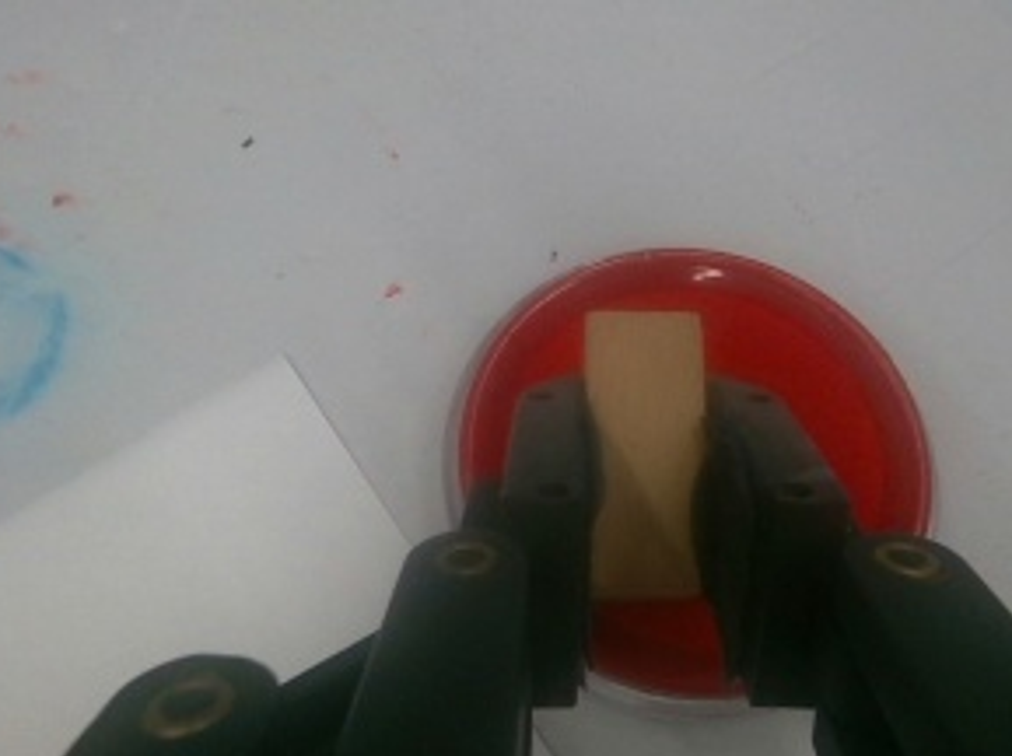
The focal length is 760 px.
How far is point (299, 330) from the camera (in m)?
0.14
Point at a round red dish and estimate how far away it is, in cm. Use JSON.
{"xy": [786, 341], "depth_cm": 13.3}
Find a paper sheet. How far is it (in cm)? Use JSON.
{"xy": [218, 547], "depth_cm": 12.8}
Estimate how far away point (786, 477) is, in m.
0.08
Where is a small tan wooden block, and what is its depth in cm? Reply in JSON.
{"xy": [646, 348], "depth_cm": 9.6}
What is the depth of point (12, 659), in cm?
12.0
